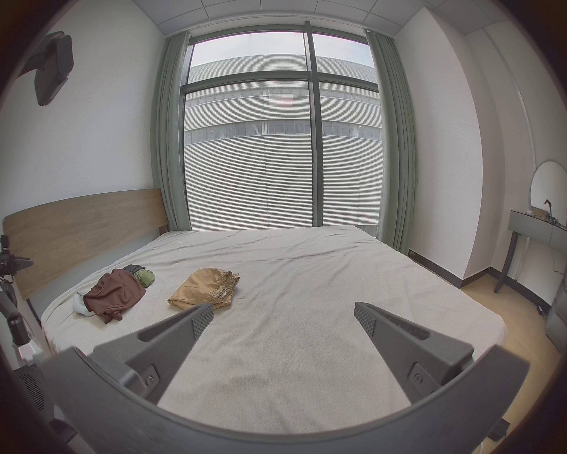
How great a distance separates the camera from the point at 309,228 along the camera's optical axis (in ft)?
4.700

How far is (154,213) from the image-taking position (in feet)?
4.005

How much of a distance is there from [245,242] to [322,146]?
1123mm

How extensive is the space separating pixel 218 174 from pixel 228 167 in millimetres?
125

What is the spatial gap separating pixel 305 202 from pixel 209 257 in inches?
43.39

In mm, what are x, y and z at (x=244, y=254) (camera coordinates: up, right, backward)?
(-167, -231, -904)

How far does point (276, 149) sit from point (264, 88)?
73.0 cm

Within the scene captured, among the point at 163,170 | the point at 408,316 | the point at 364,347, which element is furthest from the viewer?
the point at 163,170

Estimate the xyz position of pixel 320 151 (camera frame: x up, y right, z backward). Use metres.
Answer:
(0.728, 0.359, -1.355)

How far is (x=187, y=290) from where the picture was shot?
493 millimetres

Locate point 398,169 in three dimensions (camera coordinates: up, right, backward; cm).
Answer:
(59.5, 119.2, -128.1)

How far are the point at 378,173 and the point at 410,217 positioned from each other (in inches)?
23.78

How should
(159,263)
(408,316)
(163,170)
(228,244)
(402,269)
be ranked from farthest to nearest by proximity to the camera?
(163,170) > (228,244) > (159,263) > (402,269) > (408,316)

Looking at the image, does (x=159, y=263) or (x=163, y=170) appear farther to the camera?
(x=163, y=170)

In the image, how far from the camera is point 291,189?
155.9 centimetres

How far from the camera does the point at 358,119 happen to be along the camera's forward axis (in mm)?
1313

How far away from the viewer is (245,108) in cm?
133.7

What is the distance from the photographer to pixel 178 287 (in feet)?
1.865

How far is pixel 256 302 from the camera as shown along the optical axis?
0.509 metres

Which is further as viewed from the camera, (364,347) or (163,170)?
(163,170)

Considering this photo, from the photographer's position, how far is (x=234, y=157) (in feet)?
4.753

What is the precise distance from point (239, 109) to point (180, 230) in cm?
142.3

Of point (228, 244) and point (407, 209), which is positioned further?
point (407, 209)
